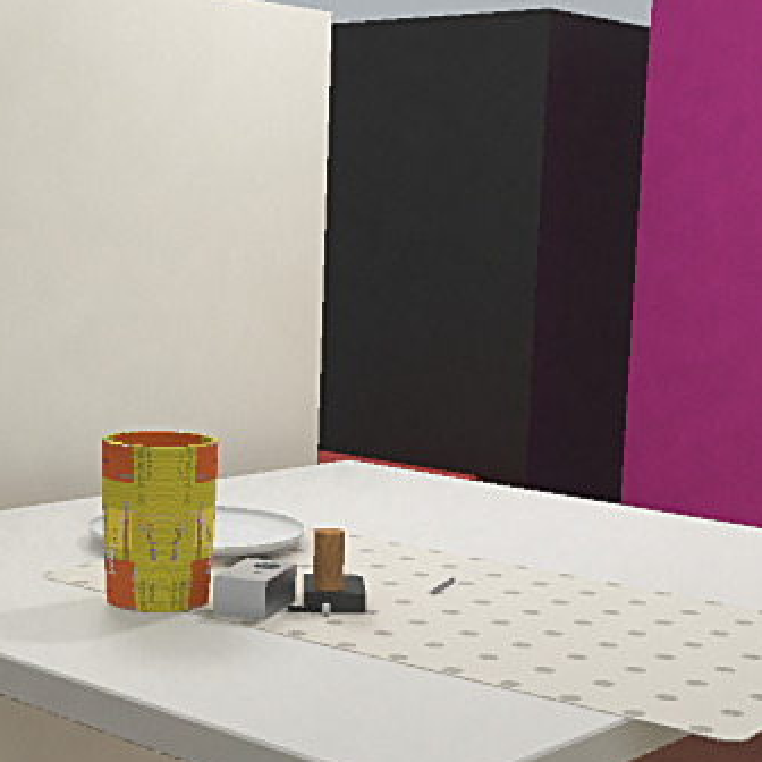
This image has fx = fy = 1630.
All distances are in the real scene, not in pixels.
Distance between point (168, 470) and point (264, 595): 4 inches
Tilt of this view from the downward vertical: 84°
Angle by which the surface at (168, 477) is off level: 89°
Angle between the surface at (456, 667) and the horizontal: 1°
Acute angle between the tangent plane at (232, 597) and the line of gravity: 0°
